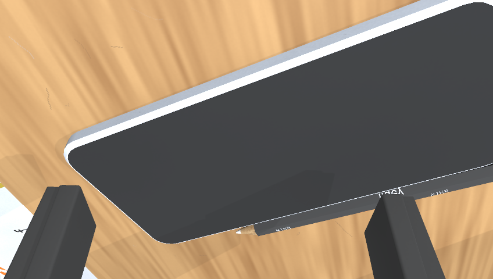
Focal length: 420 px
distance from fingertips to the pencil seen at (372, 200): 67 millimeters.
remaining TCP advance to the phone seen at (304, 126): 23 millimeters.
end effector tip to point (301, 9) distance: 67 millimeters.
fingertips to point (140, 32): 63 millimeters.
